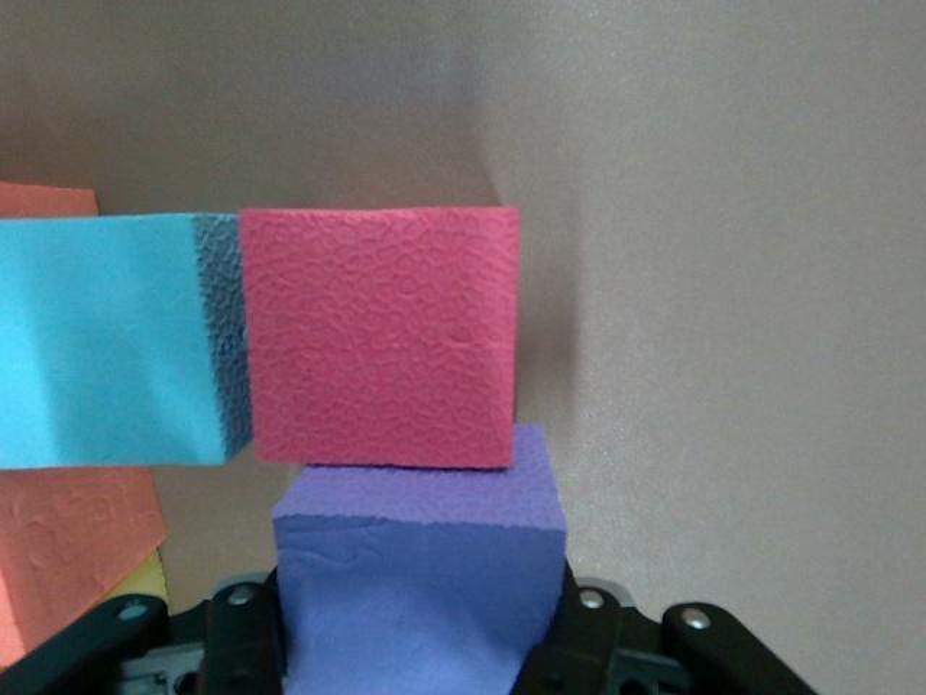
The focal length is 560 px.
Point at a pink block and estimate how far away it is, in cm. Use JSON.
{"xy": [381, 310], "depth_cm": 11.4}
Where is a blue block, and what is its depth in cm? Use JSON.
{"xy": [123, 355], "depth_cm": 12.5}
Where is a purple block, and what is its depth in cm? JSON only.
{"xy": [423, 575], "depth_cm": 11.1}
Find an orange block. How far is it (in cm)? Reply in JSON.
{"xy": [78, 527], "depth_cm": 16.1}
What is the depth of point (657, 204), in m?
0.171
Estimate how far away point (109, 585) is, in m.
0.171
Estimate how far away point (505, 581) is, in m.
0.111
